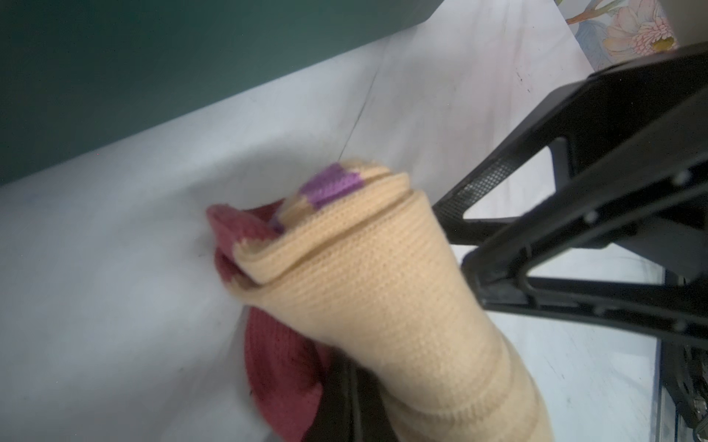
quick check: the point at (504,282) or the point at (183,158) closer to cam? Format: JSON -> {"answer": "point at (504,282)"}
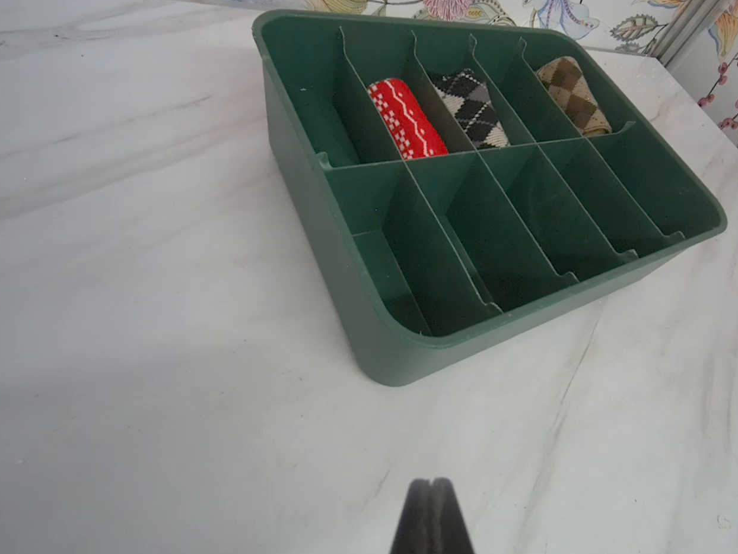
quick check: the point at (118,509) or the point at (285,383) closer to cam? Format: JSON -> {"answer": "point at (118,509)"}
